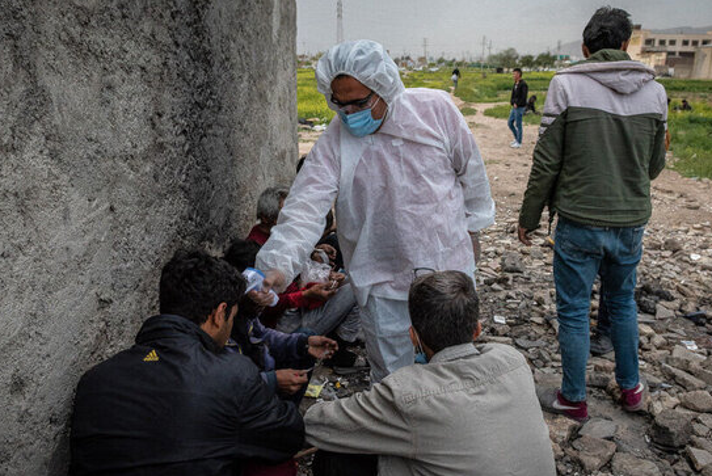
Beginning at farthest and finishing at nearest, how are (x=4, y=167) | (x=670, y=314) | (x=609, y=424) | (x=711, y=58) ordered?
1. (x=711, y=58)
2. (x=670, y=314)
3. (x=609, y=424)
4. (x=4, y=167)

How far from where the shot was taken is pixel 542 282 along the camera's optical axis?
14.1 ft

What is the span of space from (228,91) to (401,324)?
1560 mm

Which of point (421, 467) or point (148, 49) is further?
point (148, 49)

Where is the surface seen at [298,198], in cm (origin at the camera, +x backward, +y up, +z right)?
(-208, 16, -23)

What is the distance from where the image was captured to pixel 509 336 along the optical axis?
3.52m

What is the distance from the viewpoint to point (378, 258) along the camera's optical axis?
2140 mm

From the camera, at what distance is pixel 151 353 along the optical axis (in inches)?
62.3

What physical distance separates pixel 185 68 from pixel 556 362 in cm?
267

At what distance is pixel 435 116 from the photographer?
2095 millimetres

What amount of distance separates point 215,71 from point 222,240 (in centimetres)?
88

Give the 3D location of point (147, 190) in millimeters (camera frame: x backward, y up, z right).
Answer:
(-2045, 184, -806)

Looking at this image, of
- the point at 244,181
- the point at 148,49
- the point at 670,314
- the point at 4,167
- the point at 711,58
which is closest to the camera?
the point at 4,167

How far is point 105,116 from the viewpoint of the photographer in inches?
70.1

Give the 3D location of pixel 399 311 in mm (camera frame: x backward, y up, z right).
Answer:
(-2160, -305, 182)

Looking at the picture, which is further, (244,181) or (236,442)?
(244,181)

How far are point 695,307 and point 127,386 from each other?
3917mm

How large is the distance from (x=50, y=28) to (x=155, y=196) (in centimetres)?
73

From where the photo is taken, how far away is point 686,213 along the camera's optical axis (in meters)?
6.31

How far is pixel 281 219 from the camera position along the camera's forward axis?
209 cm

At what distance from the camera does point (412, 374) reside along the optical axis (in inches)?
60.9

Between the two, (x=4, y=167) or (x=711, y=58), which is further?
(x=711, y=58)

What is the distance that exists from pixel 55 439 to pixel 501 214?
5522 millimetres
